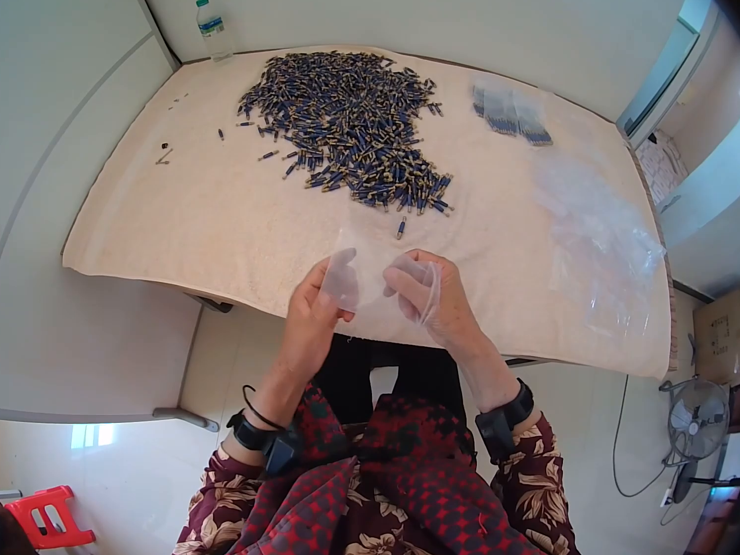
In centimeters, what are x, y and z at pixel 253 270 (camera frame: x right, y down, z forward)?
(-16.6, -1.0, 41.3)

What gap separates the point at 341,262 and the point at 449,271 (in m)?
0.116

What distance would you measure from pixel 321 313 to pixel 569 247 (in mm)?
422

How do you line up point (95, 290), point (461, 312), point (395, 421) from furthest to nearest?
point (95, 290), point (395, 421), point (461, 312)

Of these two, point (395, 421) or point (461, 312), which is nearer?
point (461, 312)

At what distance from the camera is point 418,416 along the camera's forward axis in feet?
1.589

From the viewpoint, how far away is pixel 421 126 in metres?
0.524

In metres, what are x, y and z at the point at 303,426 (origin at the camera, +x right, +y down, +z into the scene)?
(-0.115, 0.268, 0.489)

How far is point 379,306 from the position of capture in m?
0.392

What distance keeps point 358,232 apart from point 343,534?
0.373 metres

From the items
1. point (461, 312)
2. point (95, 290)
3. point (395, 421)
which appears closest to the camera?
point (461, 312)

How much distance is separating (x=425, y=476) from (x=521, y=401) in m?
0.142

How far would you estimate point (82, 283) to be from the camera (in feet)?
1.913

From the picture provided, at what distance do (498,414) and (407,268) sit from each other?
0.191m

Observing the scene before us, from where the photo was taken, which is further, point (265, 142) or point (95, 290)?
point (95, 290)

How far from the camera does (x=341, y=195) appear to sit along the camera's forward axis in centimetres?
45.9

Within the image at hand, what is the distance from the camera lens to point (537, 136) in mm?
530

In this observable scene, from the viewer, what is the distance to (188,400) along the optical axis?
101.8cm

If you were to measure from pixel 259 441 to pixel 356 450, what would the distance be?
0.161m

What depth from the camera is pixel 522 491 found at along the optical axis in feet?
0.819

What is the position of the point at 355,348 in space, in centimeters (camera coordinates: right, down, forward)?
(-3.1, 15.8, 66.4)

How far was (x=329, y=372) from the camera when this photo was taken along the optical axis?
2.149 ft
